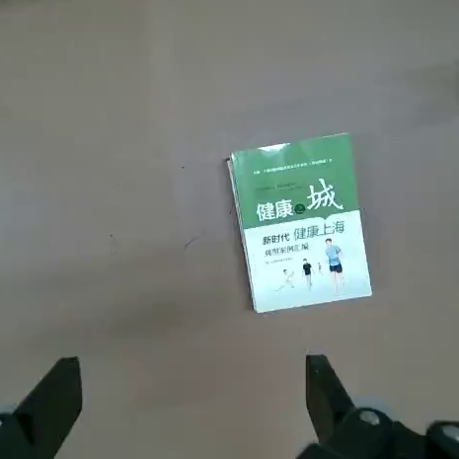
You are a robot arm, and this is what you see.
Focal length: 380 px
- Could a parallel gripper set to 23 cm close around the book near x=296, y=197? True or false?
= true
